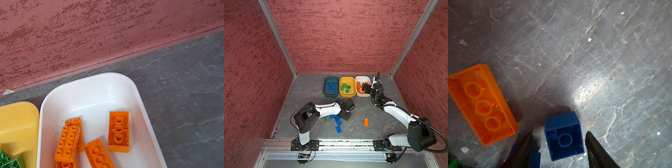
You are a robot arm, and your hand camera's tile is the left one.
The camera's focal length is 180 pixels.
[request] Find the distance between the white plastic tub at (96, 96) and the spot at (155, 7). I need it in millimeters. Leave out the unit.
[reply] 213
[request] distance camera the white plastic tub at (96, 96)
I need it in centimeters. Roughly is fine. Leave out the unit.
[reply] 36
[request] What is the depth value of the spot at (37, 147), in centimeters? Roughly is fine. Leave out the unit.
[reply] 25
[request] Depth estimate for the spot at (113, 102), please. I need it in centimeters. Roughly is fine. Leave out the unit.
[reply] 36
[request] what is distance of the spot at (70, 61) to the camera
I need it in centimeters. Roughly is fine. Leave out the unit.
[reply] 46
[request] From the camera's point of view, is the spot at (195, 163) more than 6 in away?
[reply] yes
